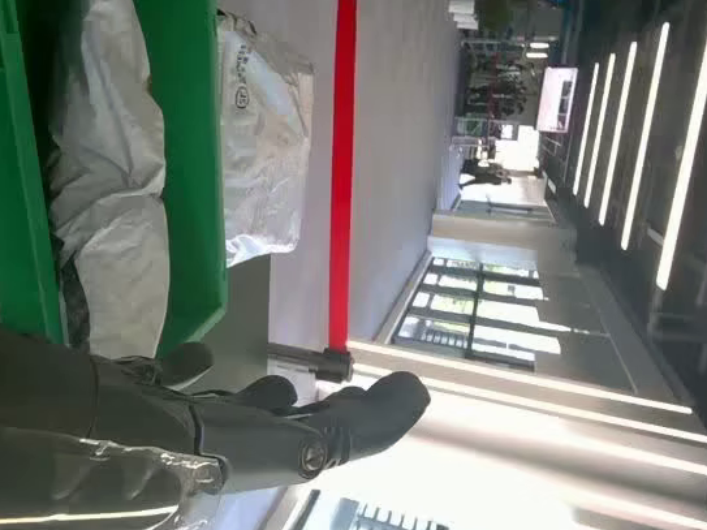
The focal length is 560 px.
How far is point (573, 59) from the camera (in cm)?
493.9
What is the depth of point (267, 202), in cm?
84.9
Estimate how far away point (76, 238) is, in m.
0.38
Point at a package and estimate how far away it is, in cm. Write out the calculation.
Location: (106, 171)
Endpoints: (57, 146), (163, 141)
Size in pixels = sqrt((163 - 57)^2 + (146 - 141)^2) = 106 px
True size ≈ 7.4 cm
Depth = focal length * true size / size in pixels = 560 * 7.4 / 106 = 39.1 cm
